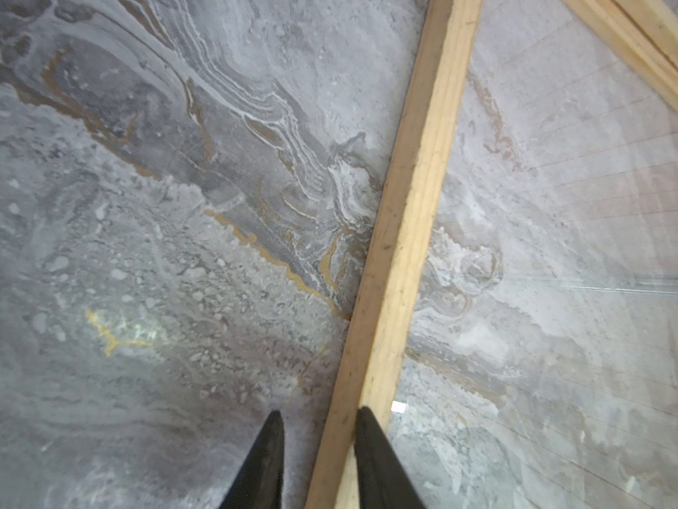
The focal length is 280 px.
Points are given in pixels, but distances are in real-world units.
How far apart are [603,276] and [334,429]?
7.71 inches

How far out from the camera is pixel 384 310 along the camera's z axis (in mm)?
104

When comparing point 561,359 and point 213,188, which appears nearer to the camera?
point 213,188

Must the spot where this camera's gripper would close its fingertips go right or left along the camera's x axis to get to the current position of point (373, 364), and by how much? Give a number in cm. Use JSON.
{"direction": "right", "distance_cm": 2.0}

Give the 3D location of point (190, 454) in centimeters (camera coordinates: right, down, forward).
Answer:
(-5.1, 6.4, 9.3)

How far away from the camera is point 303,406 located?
4.32 inches

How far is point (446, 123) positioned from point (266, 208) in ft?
0.265

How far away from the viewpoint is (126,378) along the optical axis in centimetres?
8.6

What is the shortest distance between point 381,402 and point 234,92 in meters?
0.120

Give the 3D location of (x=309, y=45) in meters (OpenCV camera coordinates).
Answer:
(-0.013, -0.079, 0.118)

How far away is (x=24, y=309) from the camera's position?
77 millimetres

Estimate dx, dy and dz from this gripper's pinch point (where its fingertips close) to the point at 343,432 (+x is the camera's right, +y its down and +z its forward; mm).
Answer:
(9, 6, 9)

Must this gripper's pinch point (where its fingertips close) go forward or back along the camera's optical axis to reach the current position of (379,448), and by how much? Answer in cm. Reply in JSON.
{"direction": "back", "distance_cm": 1.8}

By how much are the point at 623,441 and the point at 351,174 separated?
241mm

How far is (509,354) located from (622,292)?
0.358 feet

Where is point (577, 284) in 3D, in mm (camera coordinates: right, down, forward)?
(142, 17, 182)

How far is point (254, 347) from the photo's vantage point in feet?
0.338

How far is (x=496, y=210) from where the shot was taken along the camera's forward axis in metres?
0.157

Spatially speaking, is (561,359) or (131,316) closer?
(131,316)

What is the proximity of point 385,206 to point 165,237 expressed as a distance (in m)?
0.084

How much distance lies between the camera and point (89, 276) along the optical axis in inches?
3.29

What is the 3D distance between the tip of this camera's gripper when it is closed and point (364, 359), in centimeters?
2.7

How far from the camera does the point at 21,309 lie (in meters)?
0.076

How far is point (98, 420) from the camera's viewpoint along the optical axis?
0.271 ft
